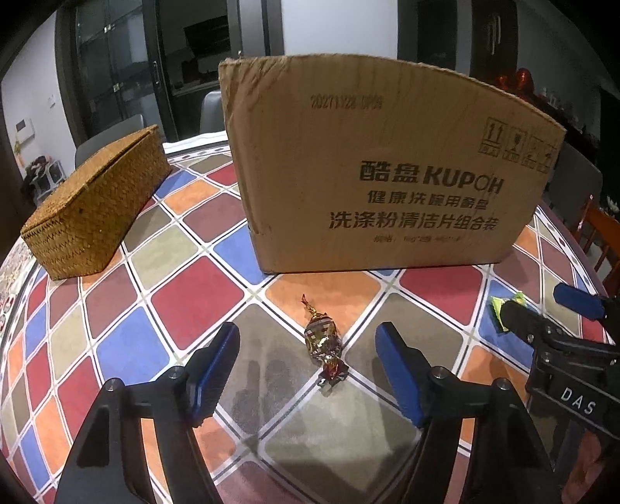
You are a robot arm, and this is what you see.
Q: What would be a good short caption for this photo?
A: A robot gripper reaches toward a small wrapped item on a colorful tiled tabletop.
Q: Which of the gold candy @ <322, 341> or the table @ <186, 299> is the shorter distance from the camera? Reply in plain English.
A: Looking at the gold candy @ <322, 341> and the table @ <186, 299>, what sits nearer the lens is the gold candy.
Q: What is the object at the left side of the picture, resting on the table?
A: It is a brown woven basket-like box.
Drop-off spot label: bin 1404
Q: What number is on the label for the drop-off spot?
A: The drop-off spot is labeled bin 1404.
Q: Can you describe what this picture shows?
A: A table with a multicolored diamond pattern holds a cardboard box with Chinese writing, a woven box and a small shiny wrapped item, with black and blue gripper fingers in the foreground.
